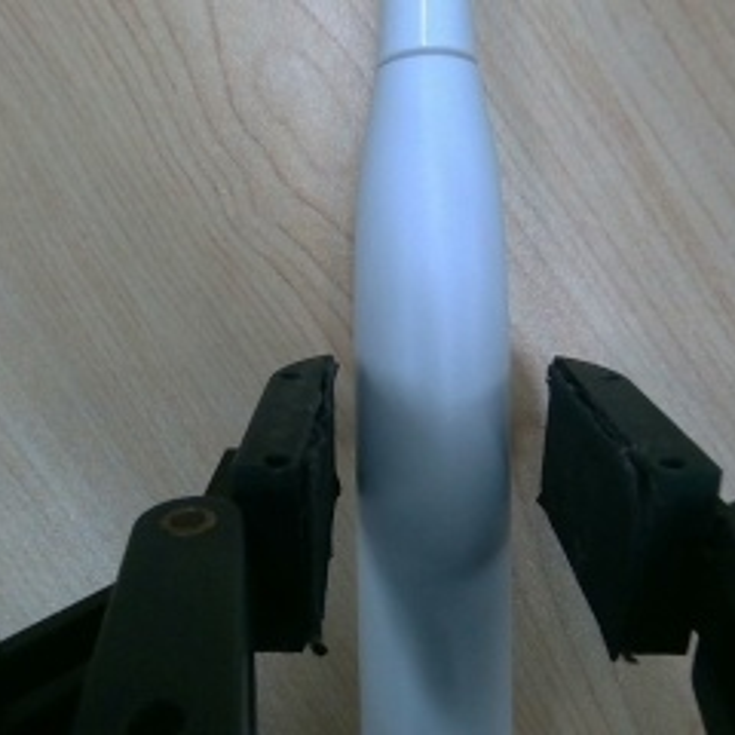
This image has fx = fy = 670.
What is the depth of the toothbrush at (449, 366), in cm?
8.7
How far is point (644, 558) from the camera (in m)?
0.071
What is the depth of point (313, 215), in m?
0.116
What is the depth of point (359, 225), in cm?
8.8
